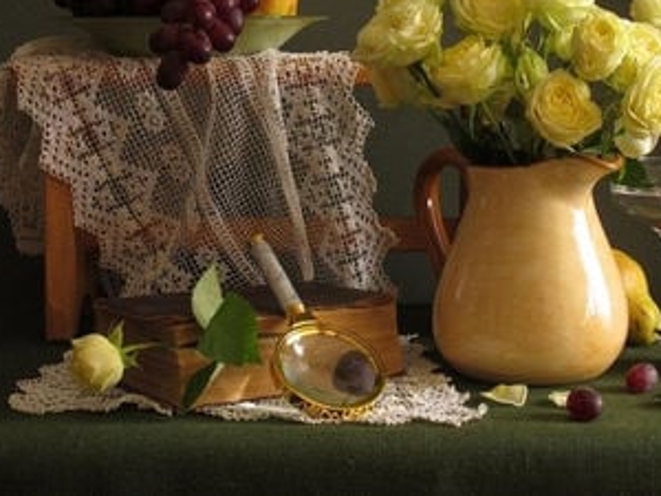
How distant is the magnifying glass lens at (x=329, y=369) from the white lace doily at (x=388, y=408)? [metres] About 0.048 metres, straight-line.
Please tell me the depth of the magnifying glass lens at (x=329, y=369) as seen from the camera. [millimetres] About 1447 millimetres from the camera.
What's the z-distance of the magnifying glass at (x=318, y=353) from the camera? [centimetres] 145.1 centimetres, roughly.
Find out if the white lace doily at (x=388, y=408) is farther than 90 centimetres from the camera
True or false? true
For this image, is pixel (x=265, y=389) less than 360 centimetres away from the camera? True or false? true
